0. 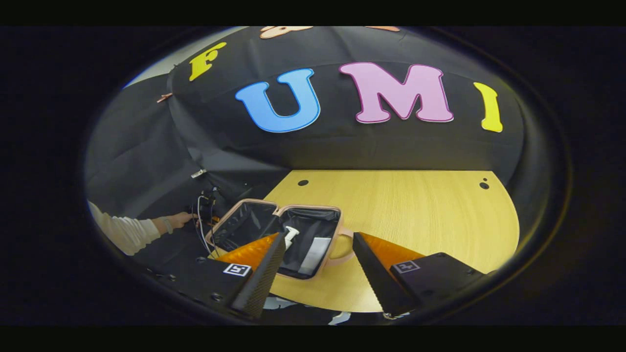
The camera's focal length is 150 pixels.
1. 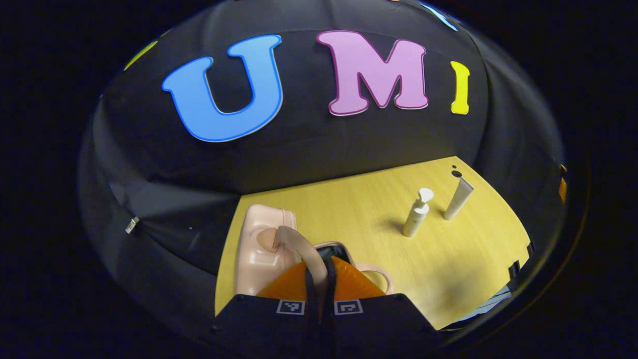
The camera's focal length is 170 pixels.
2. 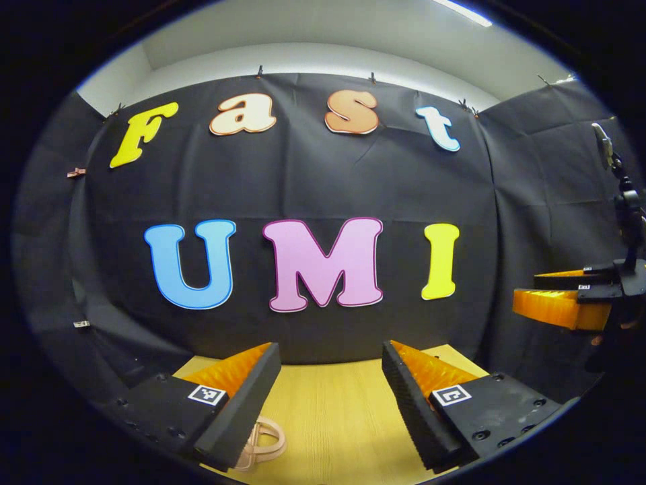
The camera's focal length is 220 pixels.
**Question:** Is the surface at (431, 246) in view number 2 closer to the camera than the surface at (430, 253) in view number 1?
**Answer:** nope

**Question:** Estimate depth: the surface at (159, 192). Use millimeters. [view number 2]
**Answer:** ~598mm

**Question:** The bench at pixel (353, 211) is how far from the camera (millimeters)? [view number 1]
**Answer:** ~539mm

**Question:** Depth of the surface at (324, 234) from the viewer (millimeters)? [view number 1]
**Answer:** ~484mm

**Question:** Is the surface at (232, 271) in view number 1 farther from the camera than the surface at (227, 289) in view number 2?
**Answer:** nope

